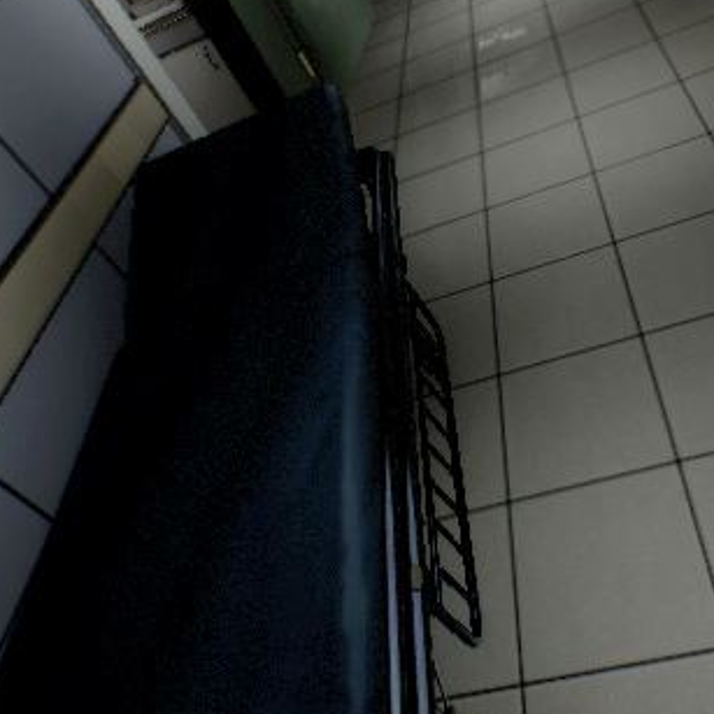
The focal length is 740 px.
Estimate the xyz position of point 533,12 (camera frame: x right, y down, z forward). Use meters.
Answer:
(1.14, -2.21, 4.43)

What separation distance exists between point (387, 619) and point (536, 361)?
4.54ft

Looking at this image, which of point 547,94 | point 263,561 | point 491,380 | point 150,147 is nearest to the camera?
point 263,561

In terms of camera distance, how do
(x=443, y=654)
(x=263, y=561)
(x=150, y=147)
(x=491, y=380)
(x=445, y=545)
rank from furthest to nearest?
1. (x=150, y=147)
2. (x=491, y=380)
3. (x=445, y=545)
4. (x=443, y=654)
5. (x=263, y=561)

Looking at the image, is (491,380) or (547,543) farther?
(491,380)

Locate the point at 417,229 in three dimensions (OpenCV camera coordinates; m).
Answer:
(0.30, -0.60, 3.40)

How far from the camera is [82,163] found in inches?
94.9

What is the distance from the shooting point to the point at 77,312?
2.32m

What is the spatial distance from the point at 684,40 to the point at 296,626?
11.2 ft

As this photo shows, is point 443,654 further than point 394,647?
Yes

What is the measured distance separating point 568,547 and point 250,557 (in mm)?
977

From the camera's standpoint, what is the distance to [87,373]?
90.4 inches

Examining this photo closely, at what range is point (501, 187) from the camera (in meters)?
3.30

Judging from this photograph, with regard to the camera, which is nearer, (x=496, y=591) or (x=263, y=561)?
(x=263, y=561)

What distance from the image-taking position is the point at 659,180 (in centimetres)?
281

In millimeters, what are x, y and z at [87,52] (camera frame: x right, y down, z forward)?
(-932, -1085, 2653)

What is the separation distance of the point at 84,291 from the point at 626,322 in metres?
1.73

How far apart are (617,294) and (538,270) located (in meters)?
0.37

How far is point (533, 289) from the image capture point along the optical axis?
2752 millimetres

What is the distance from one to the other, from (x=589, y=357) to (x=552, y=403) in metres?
0.21

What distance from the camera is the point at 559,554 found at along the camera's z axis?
6.66ft

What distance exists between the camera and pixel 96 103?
104 inches

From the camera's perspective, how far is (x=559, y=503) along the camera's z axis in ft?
6.98
